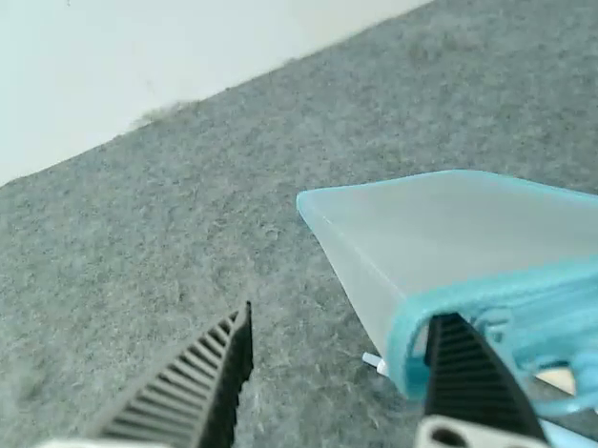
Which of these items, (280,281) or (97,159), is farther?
(97,159)

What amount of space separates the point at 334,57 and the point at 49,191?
252 millimetres

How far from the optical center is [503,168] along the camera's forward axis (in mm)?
264

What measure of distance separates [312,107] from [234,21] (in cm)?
12.0

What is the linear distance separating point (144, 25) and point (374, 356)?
311mm

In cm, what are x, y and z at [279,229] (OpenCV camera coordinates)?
(-1.2, 0.3, 27.5)

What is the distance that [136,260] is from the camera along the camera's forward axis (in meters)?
0.29

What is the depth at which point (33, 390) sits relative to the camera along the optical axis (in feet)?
0.83

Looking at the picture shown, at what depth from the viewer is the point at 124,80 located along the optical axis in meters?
0.38

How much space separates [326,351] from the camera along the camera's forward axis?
0.753ft

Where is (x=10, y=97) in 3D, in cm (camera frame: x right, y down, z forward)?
(-23.4, -10.2, 34.9)

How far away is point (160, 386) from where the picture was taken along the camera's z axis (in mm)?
88

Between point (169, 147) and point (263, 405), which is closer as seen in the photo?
point (263, 405)

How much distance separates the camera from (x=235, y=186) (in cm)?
30.1

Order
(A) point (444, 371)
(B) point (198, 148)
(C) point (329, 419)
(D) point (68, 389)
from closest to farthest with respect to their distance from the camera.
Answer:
(A) point (444, 371)
(C) point (329, 419)
(D) point (68, 389)
(B) point (198, 148)

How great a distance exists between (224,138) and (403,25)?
0.17m

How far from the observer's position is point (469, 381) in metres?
0.08

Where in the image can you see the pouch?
[452,234]
